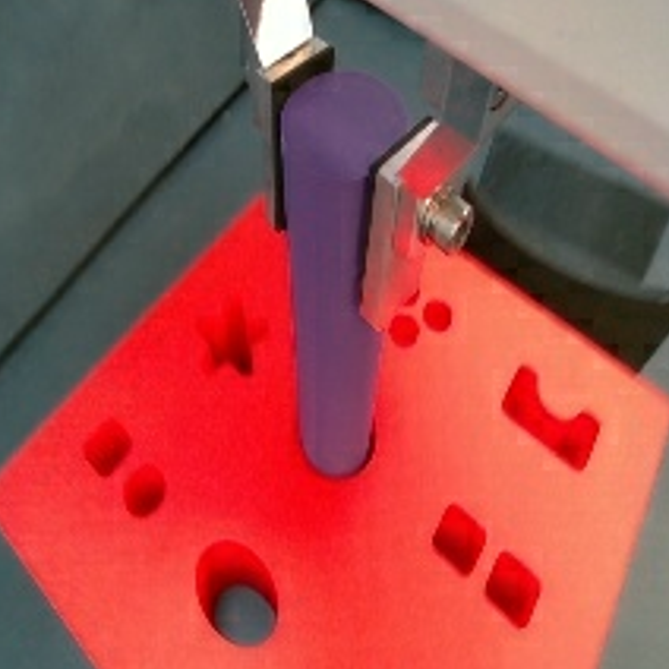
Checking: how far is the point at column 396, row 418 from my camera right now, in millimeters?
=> 232 millimeters
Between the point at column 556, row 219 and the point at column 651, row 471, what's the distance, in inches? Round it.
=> 6 inches
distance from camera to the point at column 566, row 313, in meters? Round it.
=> 0.29 meters
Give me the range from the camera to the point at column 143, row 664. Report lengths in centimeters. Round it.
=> 18 centimeters
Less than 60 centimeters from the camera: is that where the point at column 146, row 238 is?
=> yes
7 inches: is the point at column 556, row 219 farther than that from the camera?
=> yes
